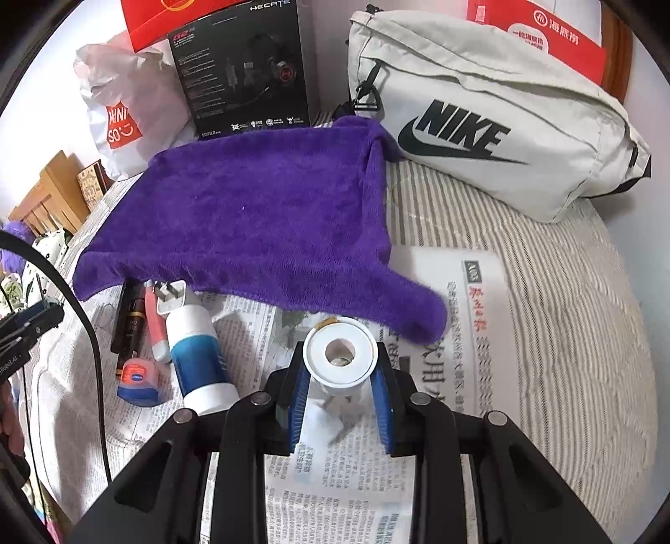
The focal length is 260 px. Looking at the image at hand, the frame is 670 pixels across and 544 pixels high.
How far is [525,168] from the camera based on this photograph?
0.185 metres

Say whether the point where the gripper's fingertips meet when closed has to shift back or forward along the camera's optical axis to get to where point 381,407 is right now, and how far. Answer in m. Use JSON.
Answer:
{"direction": "back", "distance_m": 0.049}

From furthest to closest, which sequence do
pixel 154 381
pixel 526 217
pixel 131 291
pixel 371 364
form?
pixel 526 217 → pixel 131 291 → pixel 154 381 → pixel 371 364

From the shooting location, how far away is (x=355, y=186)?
247mm

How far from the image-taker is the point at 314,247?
206mm

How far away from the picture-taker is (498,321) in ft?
0.521

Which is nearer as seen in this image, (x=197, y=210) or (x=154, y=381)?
(x=154, y=381)

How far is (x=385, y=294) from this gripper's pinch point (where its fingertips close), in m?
0.046

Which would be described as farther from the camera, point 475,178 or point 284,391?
point 475,178

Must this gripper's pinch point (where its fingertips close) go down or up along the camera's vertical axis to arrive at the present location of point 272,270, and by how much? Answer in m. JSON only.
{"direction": "up", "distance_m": 0.045}

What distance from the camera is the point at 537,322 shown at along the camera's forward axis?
6.41 inches

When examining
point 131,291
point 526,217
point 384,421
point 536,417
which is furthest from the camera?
point 526,217

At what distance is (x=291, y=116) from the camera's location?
1.090ft

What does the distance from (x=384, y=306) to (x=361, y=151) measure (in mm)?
190

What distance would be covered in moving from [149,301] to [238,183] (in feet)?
0.543

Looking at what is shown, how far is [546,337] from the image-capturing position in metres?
0.155

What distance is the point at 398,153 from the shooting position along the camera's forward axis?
271 millimetres

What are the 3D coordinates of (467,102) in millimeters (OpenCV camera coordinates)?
(122, -175, 178)

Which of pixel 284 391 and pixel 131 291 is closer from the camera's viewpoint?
pixel 284 391

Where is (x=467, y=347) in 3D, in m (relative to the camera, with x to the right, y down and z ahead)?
(0.085, 0.042, 0.154)

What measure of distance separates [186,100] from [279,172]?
0.855 feet

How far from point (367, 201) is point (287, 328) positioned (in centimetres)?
11.4

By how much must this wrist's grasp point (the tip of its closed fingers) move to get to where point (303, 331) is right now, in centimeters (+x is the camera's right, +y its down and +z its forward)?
(-2.7, -0.4, 4.5)

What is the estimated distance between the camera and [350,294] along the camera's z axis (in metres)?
0.161

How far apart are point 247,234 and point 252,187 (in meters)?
0.075

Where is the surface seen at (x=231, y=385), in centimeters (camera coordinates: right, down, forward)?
(-6.6, 6.0, 13.6)

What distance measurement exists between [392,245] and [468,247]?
7.1 centimetres
